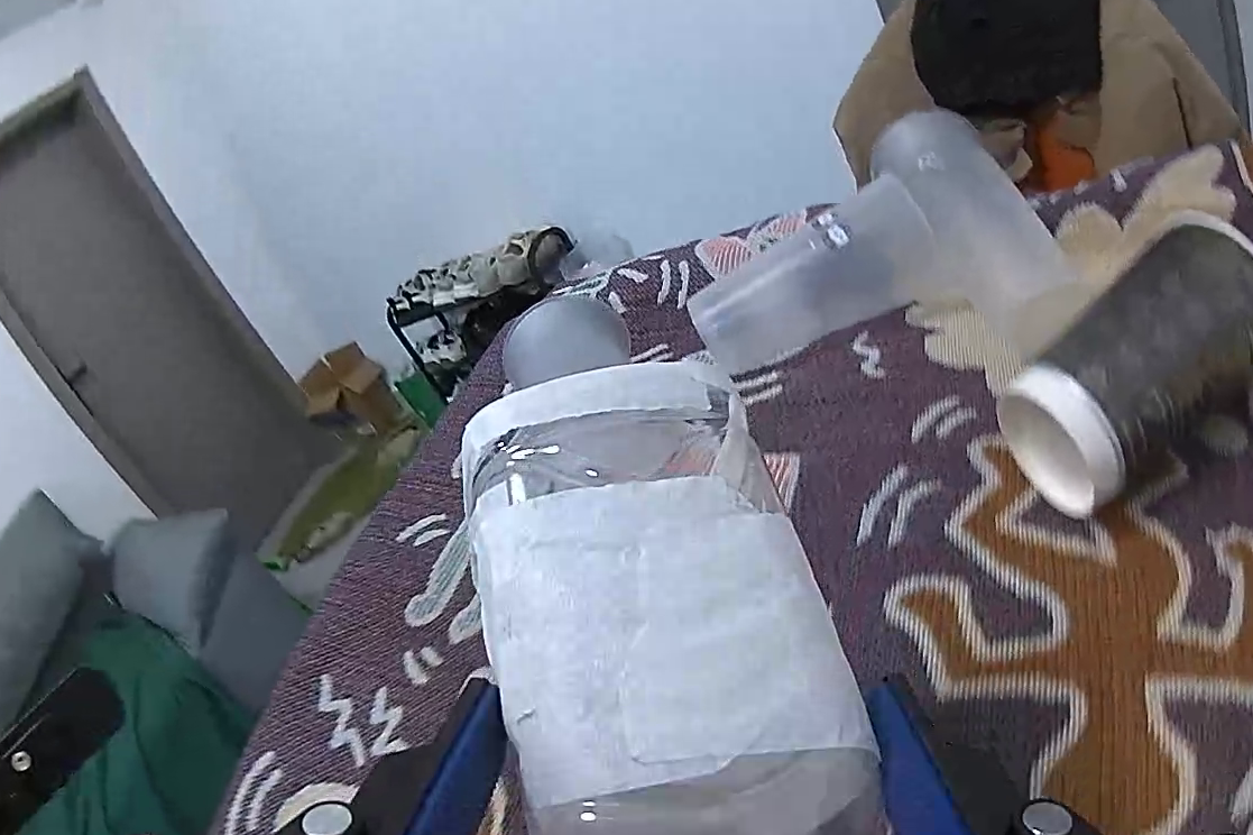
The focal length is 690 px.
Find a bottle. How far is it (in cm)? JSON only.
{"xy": [685, 721], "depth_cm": 9.4}
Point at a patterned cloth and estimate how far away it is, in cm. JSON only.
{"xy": [1197, 660], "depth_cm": 19.2}
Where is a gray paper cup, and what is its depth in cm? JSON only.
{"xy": [1172, 346], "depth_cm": 21.7}
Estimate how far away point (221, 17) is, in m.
1.42
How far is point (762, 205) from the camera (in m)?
1.71
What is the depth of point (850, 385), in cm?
38.5
